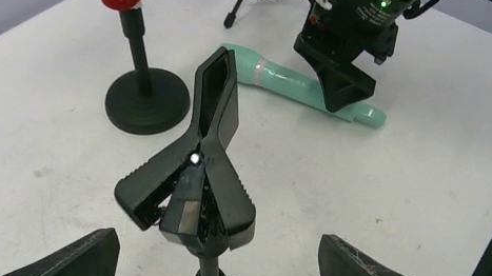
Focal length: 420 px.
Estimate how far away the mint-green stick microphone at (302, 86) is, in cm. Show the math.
True size ≈ 3.4 cm
Opposite edges: (295, 101), (307, 76)
Size in the image = √((307 - 295)² + (101 - 76)²) = 28 px
Depth = focal length · true size / size in the image = 420 · 3.4 / 28 = 51.0 cm
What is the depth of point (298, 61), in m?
0.595
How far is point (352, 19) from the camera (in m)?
0.410
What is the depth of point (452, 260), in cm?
43.1
